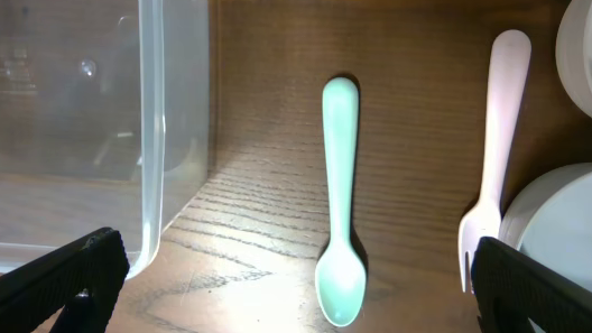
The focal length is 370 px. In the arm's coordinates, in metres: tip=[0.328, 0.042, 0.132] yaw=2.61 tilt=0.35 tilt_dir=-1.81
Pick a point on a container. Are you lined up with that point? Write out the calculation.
Container: pixel (74, 59)
Going straight down, the gripper lands at: (317, 161)
Error right in the picture ≈ -0.168 m
Error up in the picture ≈ 0.067 m
Picture right, in the arm's axes = (cos(yaw), sin(yaw)) = (cos(2.61), sin(2.61)) = (-0.862, 0.507)
Picture up, in the arm's axes = (-sin(yaw), cos(yaw)) = (-0.507, -0.862)
Move = error right · picture right + error up · picture up = -0.168 · (-0.862, 0.507) + 0.067 · (-0.507, -0.862) = (0.111, -0.143) m
Goal = tip + move = (0.328, 0.042) + (0.111, -0.143) = (0.439, -0.101) m
Length of the move = √(0.111² + (-0.143)²) = 0.181 m
Lined up (within 0.02 m)? 0.181 ≥ 0.02, so no
